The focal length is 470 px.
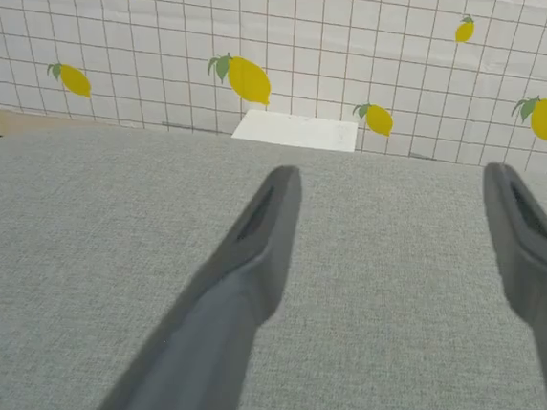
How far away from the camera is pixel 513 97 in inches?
31.86

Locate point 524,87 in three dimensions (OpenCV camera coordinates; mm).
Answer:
(465, -218, 793)

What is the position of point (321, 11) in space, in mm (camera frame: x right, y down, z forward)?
(80, -341, 797)

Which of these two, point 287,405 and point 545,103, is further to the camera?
point 545,103

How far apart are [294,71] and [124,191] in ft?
1.935

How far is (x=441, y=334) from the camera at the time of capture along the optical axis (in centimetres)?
24.3

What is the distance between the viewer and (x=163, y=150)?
0.408m

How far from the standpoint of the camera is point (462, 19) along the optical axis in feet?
2.455

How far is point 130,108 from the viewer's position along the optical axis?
100.3cm

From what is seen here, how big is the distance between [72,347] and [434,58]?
0.749 metres

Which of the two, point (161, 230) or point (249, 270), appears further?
point (161, 230)

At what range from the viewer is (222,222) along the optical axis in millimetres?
323

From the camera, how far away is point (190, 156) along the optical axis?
398 mm

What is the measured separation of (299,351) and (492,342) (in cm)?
9.9

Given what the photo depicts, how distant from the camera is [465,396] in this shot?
0.706 ft

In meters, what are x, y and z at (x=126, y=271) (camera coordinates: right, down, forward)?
(-0.080, 0.036, 0.291)

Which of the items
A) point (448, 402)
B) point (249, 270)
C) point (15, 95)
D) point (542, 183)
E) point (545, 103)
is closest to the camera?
point (249, 270)

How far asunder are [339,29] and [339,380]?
710 millimetres

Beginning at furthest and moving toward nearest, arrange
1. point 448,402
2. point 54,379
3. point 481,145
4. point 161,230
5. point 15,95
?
point 15,95, point 481,145, point 161,230, point 54,379, point 448,402

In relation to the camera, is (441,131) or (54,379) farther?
(441,131)

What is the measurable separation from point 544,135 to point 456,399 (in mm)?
801

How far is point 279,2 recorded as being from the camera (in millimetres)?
803

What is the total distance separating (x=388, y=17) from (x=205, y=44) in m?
0.343
